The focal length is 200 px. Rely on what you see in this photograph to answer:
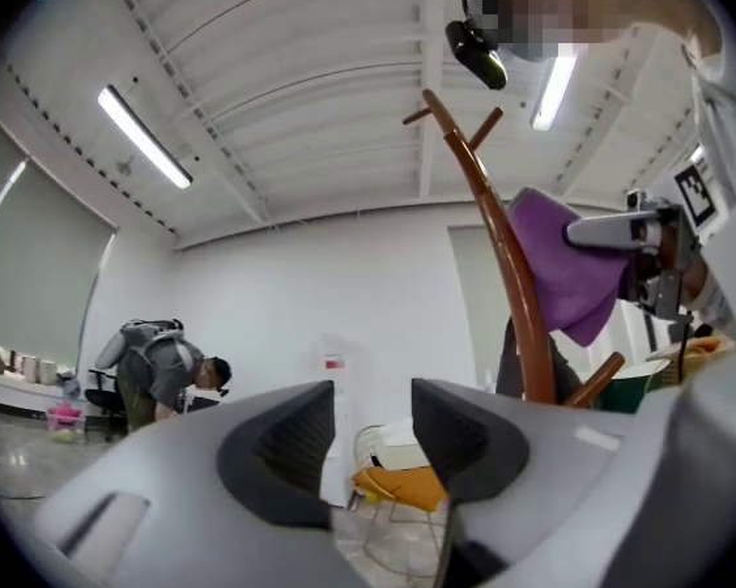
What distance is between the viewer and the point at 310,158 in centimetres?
164.2

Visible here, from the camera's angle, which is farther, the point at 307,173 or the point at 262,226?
the point at 262,226

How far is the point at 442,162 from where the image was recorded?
5.528ft

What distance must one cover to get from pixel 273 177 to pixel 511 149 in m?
2.50

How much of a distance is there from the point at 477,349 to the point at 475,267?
82.4 centimetres

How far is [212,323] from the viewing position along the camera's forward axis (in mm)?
2044

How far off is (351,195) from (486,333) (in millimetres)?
2014

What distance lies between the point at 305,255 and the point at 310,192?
729 millimetres

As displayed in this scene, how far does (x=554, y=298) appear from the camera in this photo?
15.6 cm

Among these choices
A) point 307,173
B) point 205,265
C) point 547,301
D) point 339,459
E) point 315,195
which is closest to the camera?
point 547,301

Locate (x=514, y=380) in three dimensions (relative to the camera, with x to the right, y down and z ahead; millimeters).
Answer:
(177, 108, 195)

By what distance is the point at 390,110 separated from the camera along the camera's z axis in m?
1.22

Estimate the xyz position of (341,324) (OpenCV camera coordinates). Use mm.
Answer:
(-242, 285, 1805)

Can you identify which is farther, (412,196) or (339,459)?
(412,196)

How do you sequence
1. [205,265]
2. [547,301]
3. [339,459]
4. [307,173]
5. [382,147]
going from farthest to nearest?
1. [205,265]
2. [307,173]
3. [382,147]
4. [339,459]
5. [547,301]

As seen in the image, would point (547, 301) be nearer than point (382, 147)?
Yes

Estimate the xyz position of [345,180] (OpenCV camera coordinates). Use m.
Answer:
(-0.246, -1.214, 1.929)

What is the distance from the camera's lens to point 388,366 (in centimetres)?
161.3

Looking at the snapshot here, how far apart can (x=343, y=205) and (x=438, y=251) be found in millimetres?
1143

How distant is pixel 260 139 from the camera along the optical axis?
138.0 centimetres

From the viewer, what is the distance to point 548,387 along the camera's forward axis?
140mm

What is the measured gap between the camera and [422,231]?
202.2 cm

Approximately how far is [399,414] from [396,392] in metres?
0.18
